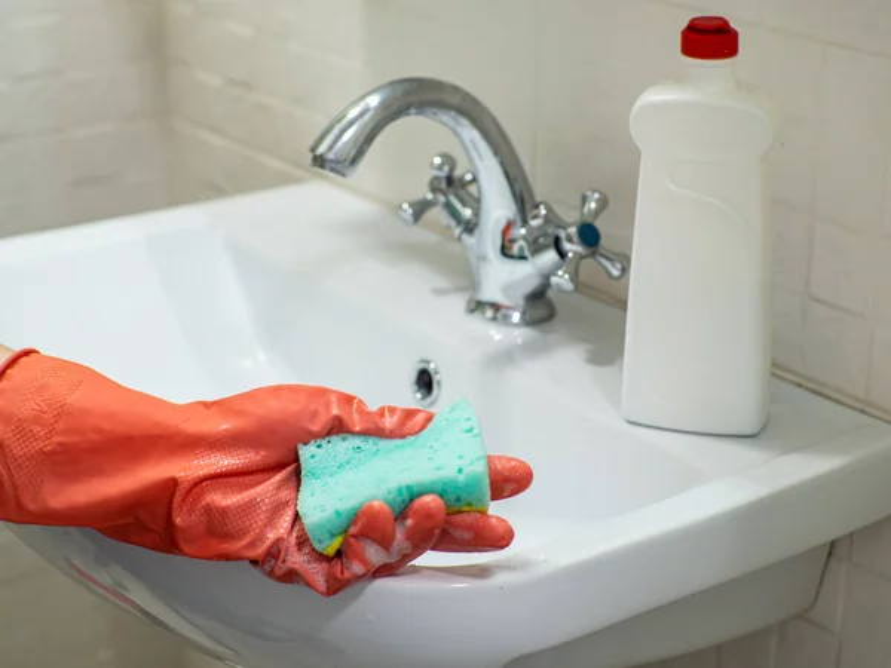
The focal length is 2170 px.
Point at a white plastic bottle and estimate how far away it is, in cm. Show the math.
Position in the image: (700, 248)
Edge pixels: (697, 432), (706, 17)
Size in the image = √((706 - 697)² + (432 - 17)²) = 415 px
Real size ≈ 22.3 cm
Depth = focal length · real size / size in the image = 2170 · 22.3 / 415 = 116.6 cm
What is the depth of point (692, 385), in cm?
118.9
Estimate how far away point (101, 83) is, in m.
1.813
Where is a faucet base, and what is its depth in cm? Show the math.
Position in the image: (513, 312)
Edge pixels: (467, 309), (556, 313)
Size in the image = √((556 - 467)² + (313 - 309)²) = 89 px
Real size ≈ 5.6 cm
Depth = focal length · real size / size in the image = 2170 · 5.6 / 89 = 136.5 cm
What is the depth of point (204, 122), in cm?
182.4
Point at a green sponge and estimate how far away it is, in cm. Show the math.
Position in the image: (391, 474)
Edge pixels: (297, 499), (484, 450)
Size in the image = √((484 - 297)² + (499 - 450)²) = 193 px
Real size ≈ 9.1 cm
Depth = focal length · real size / size in the image = 2170 · 9.1 / 193 = 102.3 cm
